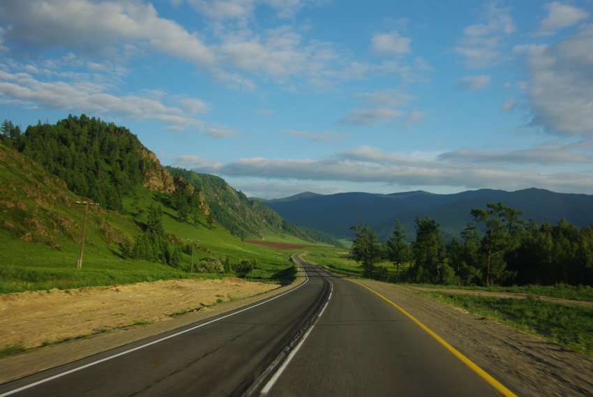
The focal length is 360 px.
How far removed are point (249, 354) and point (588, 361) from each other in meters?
9.25

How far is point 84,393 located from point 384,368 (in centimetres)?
609

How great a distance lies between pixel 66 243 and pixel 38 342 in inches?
2531

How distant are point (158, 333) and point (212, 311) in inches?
294

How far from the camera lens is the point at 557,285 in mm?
59969

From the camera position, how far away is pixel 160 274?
48.3 meters

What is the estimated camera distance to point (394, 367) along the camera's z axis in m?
8.32

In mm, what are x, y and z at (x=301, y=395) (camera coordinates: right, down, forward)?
(80, 3503, 6383)

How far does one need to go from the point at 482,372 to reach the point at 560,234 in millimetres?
82072

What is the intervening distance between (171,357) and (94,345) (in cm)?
350

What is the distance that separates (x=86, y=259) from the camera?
59125mm

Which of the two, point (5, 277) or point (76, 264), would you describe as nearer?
point (5, 277)

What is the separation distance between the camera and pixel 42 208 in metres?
71.0

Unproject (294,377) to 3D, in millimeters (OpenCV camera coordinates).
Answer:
(-36, 3711, 7445)

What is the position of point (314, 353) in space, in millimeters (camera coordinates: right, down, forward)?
(478, 4161, 9664)

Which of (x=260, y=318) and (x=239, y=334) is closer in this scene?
(x=239, y=334)

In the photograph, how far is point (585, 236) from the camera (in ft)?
222

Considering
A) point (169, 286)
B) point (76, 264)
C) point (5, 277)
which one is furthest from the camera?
point (76, 264)

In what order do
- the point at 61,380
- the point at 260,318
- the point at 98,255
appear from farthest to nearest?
the point at 98,255 → the point at 260,318 → the point at 61,380

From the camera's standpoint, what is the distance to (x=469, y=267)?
67750 mm

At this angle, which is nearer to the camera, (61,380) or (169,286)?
(61,380)

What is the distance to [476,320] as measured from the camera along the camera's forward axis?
18.1 m

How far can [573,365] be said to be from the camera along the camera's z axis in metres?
9.29
